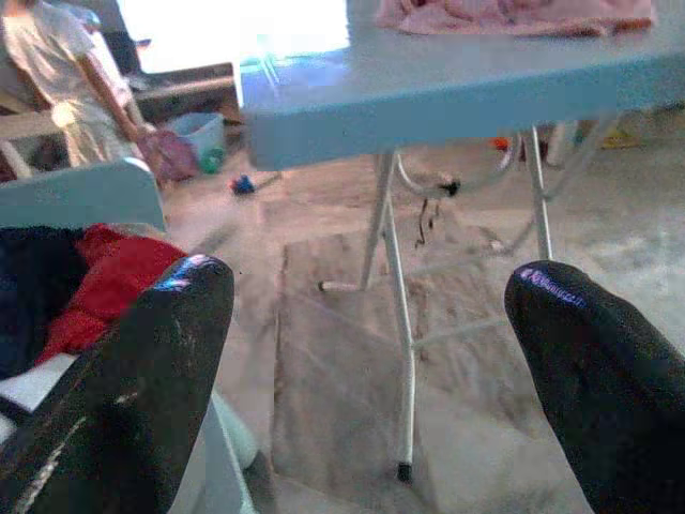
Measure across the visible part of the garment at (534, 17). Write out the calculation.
Physical size ≈ 27.0 cm
Endpoints: (376, 17), (655, 17)
Size in the image = 655 − 376 = 279 px
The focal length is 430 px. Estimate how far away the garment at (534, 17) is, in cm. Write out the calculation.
Distance from the camera = focal length × physical size ÷ size in the image = 430 × 27.0 ÷ 279 = 41.6 cm
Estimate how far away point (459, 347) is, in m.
1.012
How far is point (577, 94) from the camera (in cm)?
31.6
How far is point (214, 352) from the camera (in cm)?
8.9
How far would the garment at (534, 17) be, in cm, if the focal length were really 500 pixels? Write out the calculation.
Distance from the camera = focal length × physical size ÷ size in the image = 500 × 27.0 ÷ 279 = 48.4 cm
